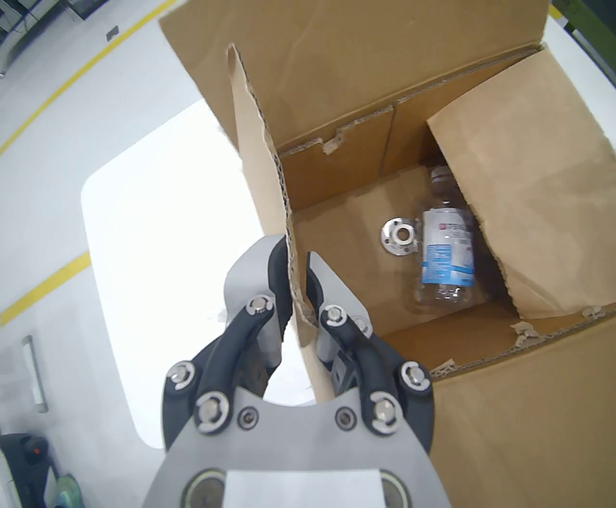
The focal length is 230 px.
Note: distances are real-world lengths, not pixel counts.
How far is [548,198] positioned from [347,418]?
0.227 m

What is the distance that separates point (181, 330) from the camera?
15.92 inches

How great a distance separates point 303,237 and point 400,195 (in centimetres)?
15.8

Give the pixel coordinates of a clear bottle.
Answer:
(444, 250)

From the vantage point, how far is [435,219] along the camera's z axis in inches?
10.13

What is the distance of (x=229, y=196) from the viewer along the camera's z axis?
16.26 inches

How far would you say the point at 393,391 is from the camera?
6.4 cm

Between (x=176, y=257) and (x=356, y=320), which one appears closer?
(x=356, y=320)

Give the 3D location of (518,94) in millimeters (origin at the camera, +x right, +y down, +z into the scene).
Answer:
(186, -136, 175)

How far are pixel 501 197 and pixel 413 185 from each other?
15.6cm

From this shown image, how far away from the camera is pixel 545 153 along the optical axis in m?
0.165

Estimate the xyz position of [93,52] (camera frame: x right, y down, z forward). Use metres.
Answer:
(-1.481, -1.466, 1.466)

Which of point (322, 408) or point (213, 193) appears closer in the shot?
point (322, 408)

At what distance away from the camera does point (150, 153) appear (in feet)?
1.527

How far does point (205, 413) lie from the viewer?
5.9cm

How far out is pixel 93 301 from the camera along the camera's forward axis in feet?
3.925

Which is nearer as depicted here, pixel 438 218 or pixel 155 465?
pixel 438 218

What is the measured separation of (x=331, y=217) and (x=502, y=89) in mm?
233
